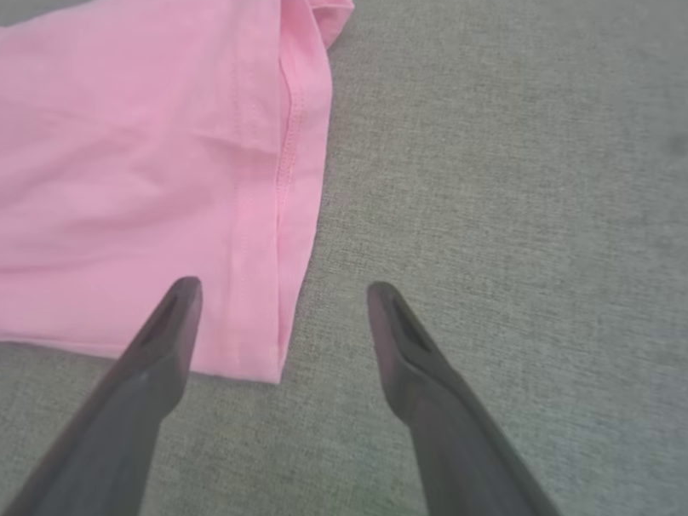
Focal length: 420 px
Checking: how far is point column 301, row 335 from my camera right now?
15.2 centimetres
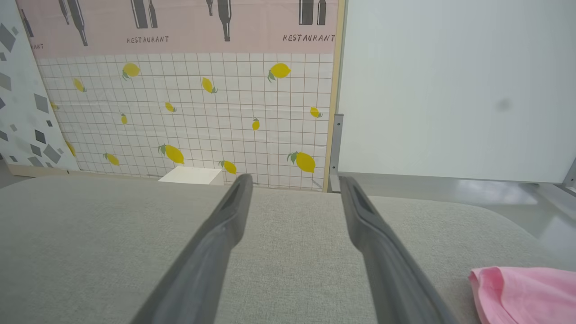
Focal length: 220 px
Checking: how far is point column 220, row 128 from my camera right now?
90.8 centimetres
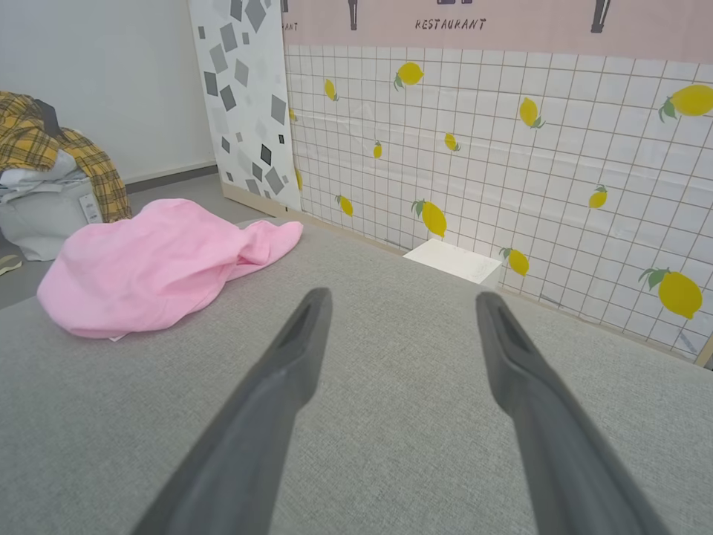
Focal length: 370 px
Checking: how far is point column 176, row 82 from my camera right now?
182.6 centimetres
